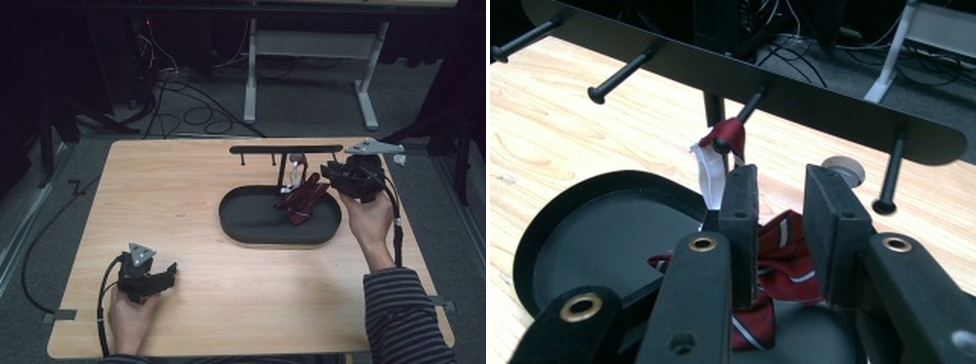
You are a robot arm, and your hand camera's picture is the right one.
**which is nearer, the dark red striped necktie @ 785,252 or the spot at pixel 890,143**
the spot at pixel 890,143

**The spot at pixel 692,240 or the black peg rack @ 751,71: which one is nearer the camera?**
the spot at pixel 692,240

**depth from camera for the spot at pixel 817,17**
roughly 59.2 inches

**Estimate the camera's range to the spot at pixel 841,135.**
roughly 6.1 inches

